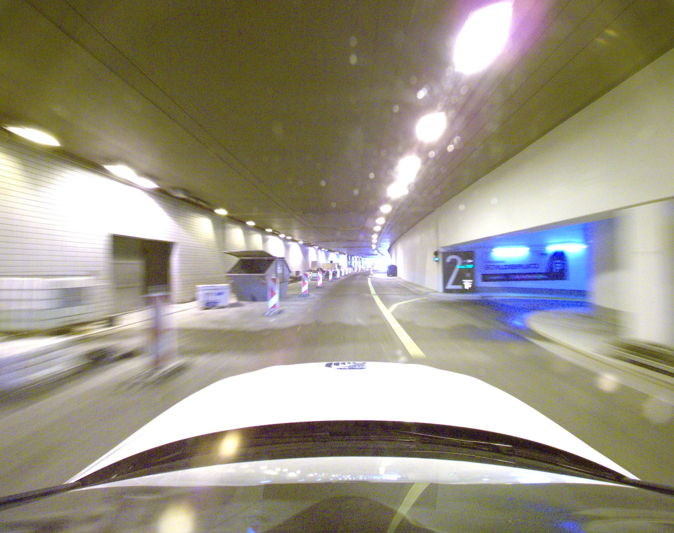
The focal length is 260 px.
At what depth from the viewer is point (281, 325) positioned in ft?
22.0

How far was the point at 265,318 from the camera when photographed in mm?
7671

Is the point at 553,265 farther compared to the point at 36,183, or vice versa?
the point at 553,265

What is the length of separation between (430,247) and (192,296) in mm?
12581

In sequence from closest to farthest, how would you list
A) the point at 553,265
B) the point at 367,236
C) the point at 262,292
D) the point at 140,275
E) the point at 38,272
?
the point at 38,272 < the point at 140,275 < the point at 262,292 < the point at 553,265 < the point at 367,236

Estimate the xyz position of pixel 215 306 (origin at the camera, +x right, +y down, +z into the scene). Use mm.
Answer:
(-4486, 1467, 9569)

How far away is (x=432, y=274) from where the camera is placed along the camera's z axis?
14.5 metres

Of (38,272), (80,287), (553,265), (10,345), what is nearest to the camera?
(10,345)

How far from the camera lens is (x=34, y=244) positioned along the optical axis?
599 cm

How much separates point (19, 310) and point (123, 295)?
3619mm

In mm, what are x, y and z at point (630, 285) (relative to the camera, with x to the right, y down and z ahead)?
(4758, 300, 4019)

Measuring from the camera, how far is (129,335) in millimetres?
5912

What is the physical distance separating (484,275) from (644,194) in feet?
31.4

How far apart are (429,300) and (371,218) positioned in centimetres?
659

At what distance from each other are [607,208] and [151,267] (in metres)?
15.2

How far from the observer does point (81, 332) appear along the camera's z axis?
609 cm

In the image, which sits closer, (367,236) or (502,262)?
(502,262)

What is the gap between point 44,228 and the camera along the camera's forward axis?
6.18 metres

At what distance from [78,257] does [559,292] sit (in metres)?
18.6

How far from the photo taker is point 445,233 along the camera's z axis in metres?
12.1

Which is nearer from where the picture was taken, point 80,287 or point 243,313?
point 80,287

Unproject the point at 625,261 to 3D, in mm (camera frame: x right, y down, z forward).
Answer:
(4767, -76, 4107)

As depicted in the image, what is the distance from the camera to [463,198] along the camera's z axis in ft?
32.8
